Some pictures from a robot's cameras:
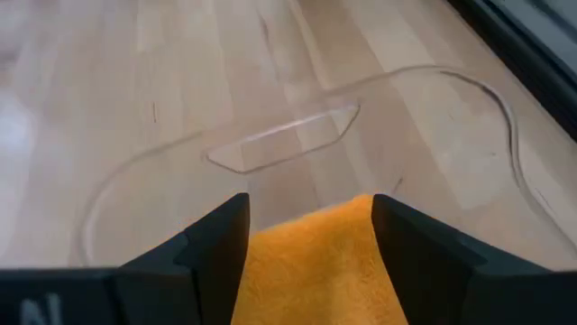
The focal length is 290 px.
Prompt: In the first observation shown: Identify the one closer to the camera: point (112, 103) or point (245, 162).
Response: The nearer one is point (245, 162).

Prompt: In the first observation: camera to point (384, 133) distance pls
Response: I'd say 9.4 inches.

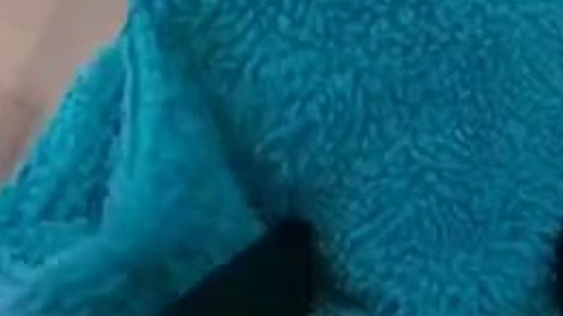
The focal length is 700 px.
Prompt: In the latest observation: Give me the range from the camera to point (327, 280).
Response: It's roughly 4.2 inches from the lens.

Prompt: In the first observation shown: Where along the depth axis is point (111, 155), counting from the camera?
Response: Point (111, 155) sits about 10.1 inches away.

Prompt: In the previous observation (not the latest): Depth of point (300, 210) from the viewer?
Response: 8.3 inches, roughly.

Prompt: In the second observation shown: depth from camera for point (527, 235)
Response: I'd estimate 4.0 inches.

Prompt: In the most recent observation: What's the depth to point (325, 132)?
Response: Roughly 4.0 inches.

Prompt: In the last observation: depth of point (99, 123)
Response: 4.3 inches or so.

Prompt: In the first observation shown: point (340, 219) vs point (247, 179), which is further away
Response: That's point (247, 179).

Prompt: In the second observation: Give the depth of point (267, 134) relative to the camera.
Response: Point (267, 134) sits about 4.1 inches away.

